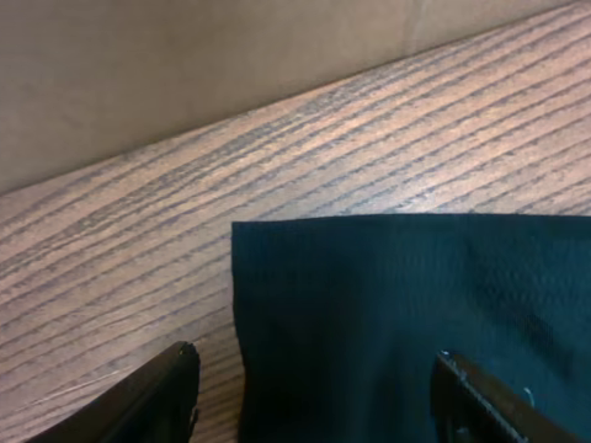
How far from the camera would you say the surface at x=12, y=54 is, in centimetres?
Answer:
About 11.8 centimetres.
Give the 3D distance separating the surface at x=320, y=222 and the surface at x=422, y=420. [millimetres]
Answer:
About 76 millimetres.
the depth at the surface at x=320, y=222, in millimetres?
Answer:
About 152 millimetres.
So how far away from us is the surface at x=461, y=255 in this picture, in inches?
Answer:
About 5.5 inches.
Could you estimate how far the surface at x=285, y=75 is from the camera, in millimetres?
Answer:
About 162 millimetres.
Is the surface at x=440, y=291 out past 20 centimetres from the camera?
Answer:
No.
